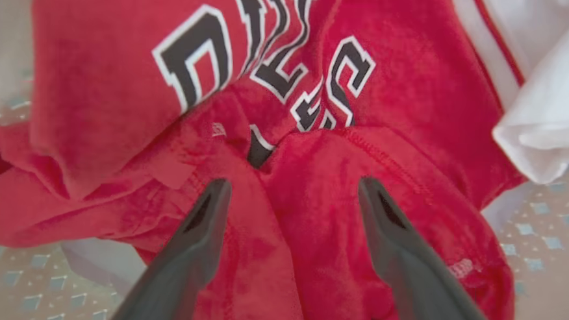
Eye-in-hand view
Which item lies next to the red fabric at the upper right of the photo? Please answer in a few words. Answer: A white fabric item
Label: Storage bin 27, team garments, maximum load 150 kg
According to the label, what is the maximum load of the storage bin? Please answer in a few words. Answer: 150 kg
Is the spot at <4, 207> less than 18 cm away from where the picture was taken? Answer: yes
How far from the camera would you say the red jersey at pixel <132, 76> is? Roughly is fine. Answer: ~10 cm
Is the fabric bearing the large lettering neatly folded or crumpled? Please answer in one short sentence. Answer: The fabric bearing the large lettering is crumpled.
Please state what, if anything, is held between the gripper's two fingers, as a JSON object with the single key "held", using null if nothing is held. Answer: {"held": null}
